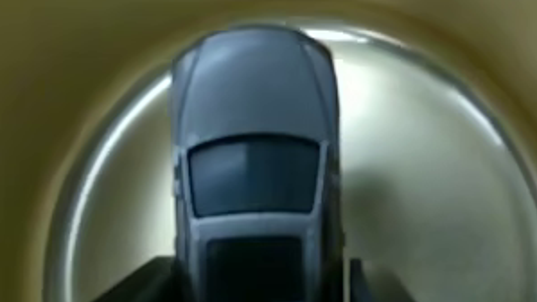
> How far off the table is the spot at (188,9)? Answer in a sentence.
Relative to the table, the height of the spot at (188,9) is 2.4 cm.
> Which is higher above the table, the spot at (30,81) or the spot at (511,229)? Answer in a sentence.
Of the spot at (30,81) and the spot at (511,229), the spot at (30,81) is higher.
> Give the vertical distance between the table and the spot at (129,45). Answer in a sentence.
The spot at (129,45) is 2.1 cm above the table.
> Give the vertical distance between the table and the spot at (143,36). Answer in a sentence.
Measured up from the table, the spot at (143,36) is at 2.1 cm.
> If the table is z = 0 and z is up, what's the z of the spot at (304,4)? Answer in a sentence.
The spot at (304,4) is 1.6 cm above the table.
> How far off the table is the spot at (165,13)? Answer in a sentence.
The spot at (165,13) is 2.5 cm above the table.
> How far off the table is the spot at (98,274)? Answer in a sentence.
The spot at (98,274) is 0.0 cm above the table.
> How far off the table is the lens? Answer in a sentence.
The camera is 16.5 cm above the table.
